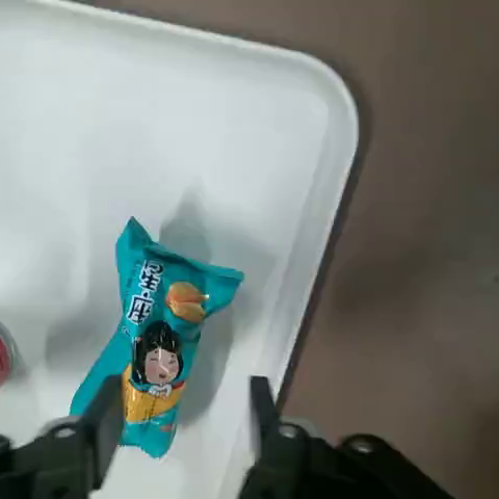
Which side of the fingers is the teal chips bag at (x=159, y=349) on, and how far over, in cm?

In the left-right direction, the teal chips bag at (x=159, y=349) is displaced from the claw by 1.3 centimeters to the left.

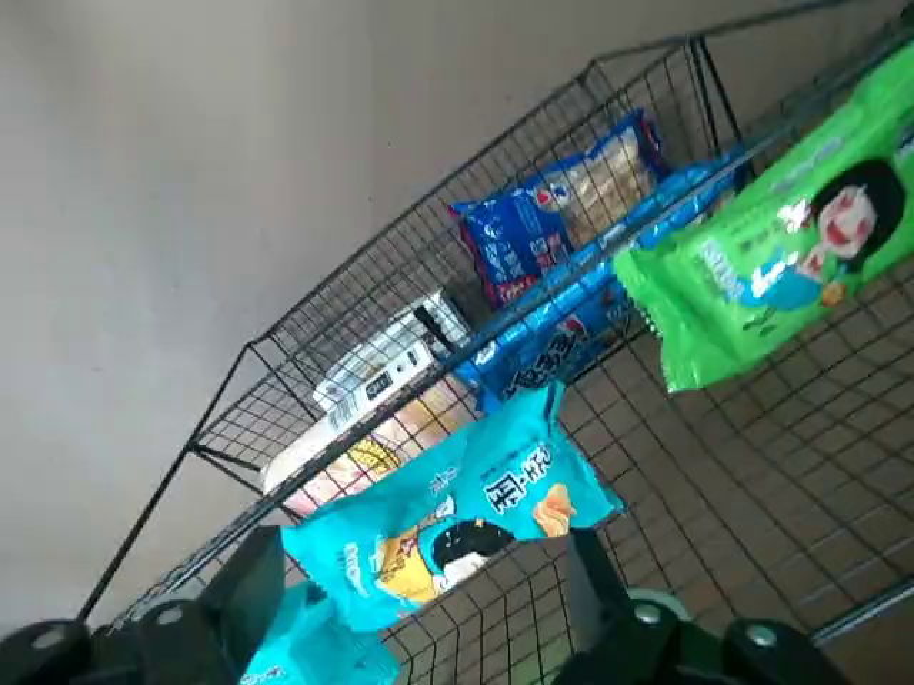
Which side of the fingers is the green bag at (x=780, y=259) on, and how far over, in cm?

In the left-right direction, the green bag at (x=780, y=259) is displaced from the claw by 10.3 centimeters to the right.

